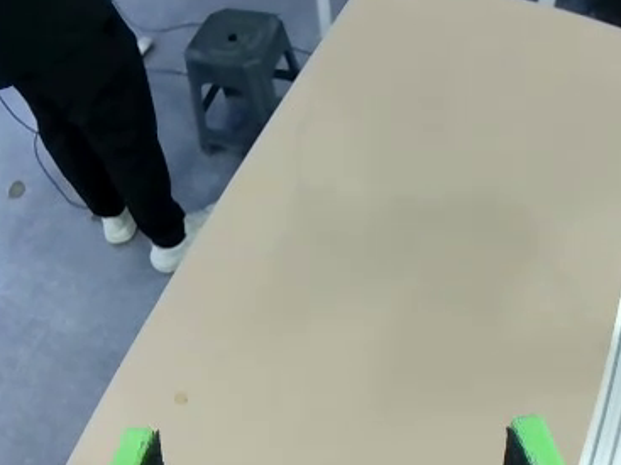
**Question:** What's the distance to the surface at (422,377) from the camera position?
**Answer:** The surface at (422,377) sits about 0.747 m away.

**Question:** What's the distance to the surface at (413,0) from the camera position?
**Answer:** The surface at (413,0) sits about 1.144 m away.

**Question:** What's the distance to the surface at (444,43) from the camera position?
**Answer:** The surface at (444,43) sits about 1.068 m away.

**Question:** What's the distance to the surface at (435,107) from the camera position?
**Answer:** The surface at (435,107) sits about 0.984 m away.

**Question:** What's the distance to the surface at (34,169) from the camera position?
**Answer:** The surface at (34,169) sits about 2.256 m away.

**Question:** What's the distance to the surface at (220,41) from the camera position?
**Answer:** The surface at (220,41) sits about 1.860 m away.

